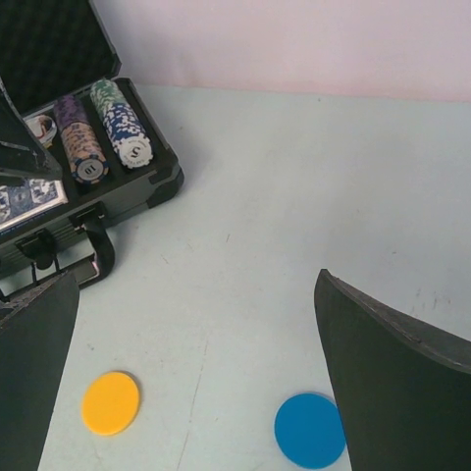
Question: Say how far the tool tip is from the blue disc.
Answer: approximately 21.0 centimetres

